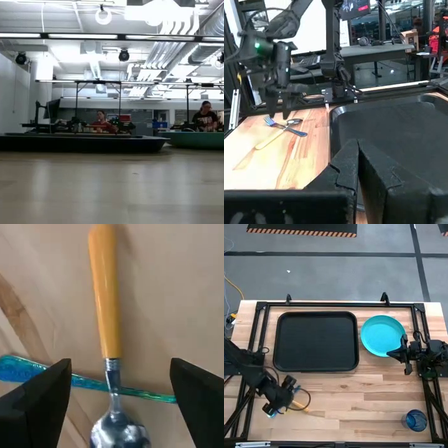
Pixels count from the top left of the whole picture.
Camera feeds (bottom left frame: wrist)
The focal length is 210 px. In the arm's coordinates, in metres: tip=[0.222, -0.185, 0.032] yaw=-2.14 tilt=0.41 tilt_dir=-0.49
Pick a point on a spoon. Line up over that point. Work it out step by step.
Spoon: pixel (104, 297)
Spot straight below the gripper: (120, 361)
Gap right in the image ≈ -0.012 m
Gap up in the image ≈ 0.046 m
Image right, in the arm's axes = (cos(yaw), sin(yaw)) = (cos(-2.14), sin(-2.14)) = (-0.539, -0.842)
Image up, in the arm's axes = (-sin(yaw), cos(yaw)) = (0.842, -0.539)
Move = gap right × image right + gap up × image up = -0.012 × (-0.539, -0.842) + 0.046 × (0.842, -0.539) = (0.045, -0.015) m
Goal = tip + move = (0.222, -0.185) + (0.045, -0.015) = (0.267, -0.200) m
Length of the move = √(0.045² + (-0.015)²) = 0.047 m
Lined up to begin with (within 0.02 m)? 0.047 ≥ 0.02, so no
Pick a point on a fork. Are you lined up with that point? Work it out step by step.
Fork: pixel (21, 370)
Spot straight below the gripper: (120, 361)
Gap right in the image ≈ -0.074 m
Gap up in the image ≈ -0.007 m
Image right, in the arm's axes = (cos(yaw), sin(yaw)) = (cos(-2.14), sin(-2.14)) = (-0.539, -0.842)
Image up, in the arm's axes = (-sin(yaw), cos(yaw)) = (0.842, -0.539)
Move = gap right × image right + gap up × image up = -0.074 × (-0.539, -0.842) + (-0.007) × (0.842, -0.539) = (0.034, 0.066) m
Goal = tip + move = (0.222, -0.185) + (0.034, 0.066) = (0.256, -0.119) m
Length of the move = √(0.034² + 0.066²) = 0.074 m
Lined up (within 0.02 m)? 0.074 ≥ 0.02, so no
